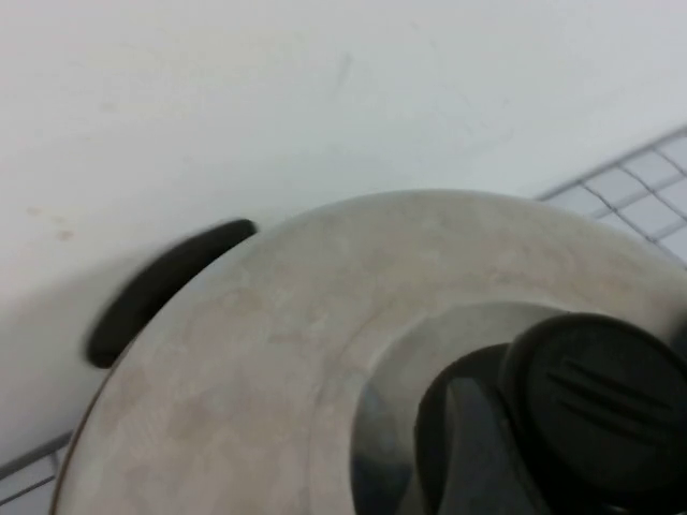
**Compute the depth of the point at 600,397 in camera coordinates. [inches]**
4.0

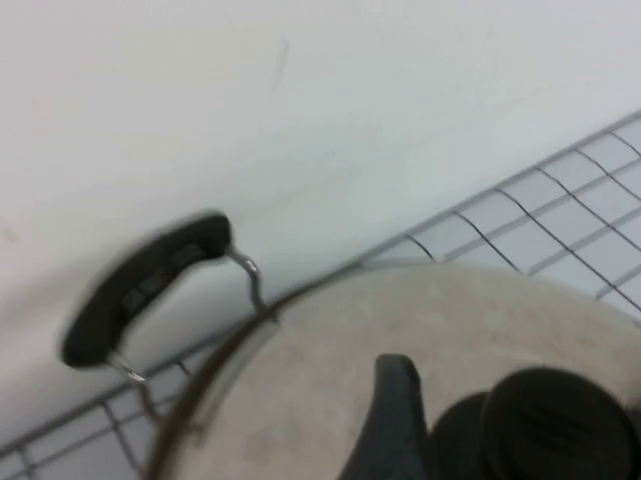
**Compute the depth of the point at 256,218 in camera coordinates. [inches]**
15.1

